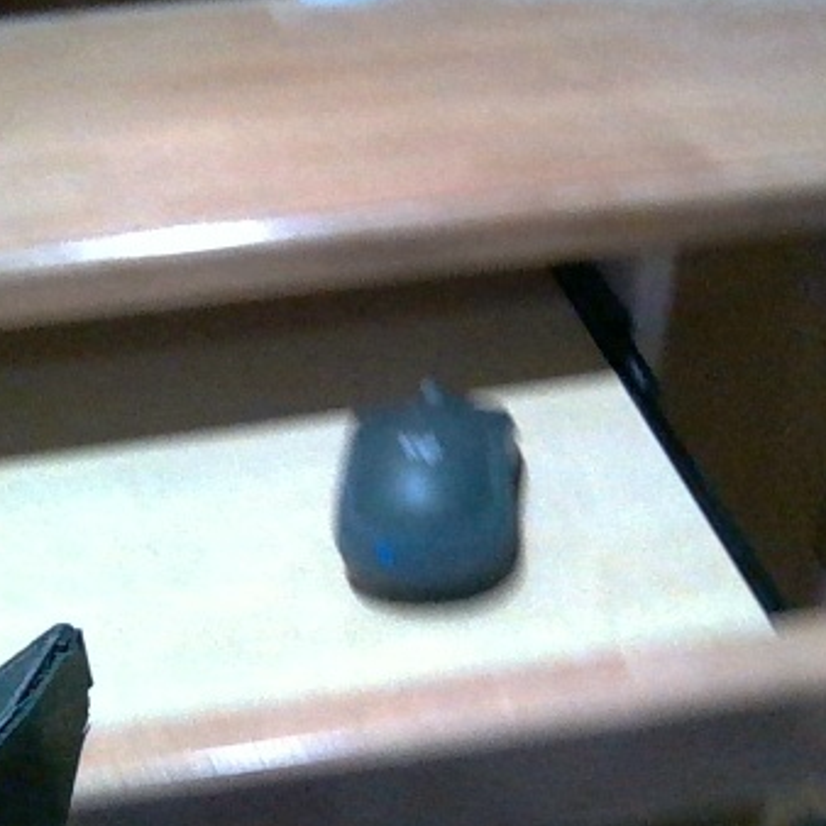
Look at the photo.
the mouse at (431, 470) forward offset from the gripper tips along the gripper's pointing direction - 0.171 metres
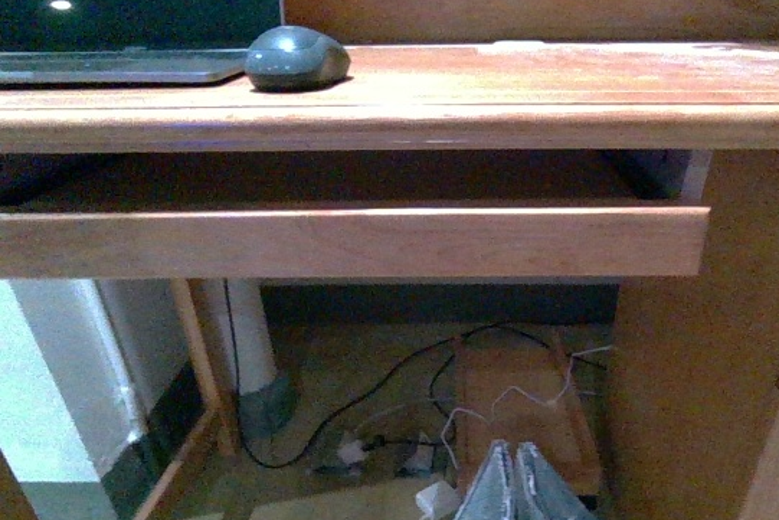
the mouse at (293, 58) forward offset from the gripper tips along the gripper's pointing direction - 0.363 metres
